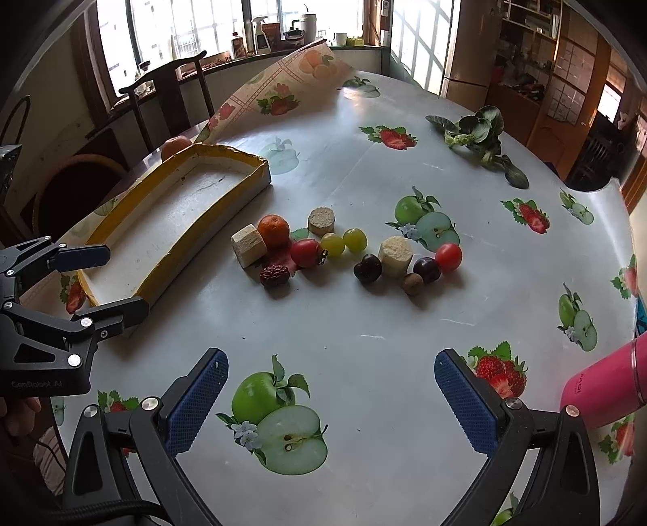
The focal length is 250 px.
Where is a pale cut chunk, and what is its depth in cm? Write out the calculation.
Position in the image: (248, 245)
Edge pixels: (235, 254), (262, 237)
Size in the image = √((262 - 235)² + (254 - 237)²) = 32 px
Actual size ≈ 3.2 cm
Depth = focal length · actual size / size in the image = 250 · 3.2 / 32 = 25.0 cm
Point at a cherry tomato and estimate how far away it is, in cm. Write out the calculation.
Position in the image: (306, 252)
Edge pixels: (292, 259), (322, 247)
Size in the image = √((322 - 292)² + (259 - 247)²) = 32 px
Actual size ≈ 3.3 cm
Depth = focal length · actual size / size in the image = 250 · 3.3 / 32 = 25.8 cm
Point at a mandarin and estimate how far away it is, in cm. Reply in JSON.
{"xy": [274, 230], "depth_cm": 25.4}
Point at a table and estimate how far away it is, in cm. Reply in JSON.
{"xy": [364, 324], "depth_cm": 22.1}
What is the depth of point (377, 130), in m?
0.36
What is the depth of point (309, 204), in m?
0.31
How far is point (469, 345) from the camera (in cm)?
20.1
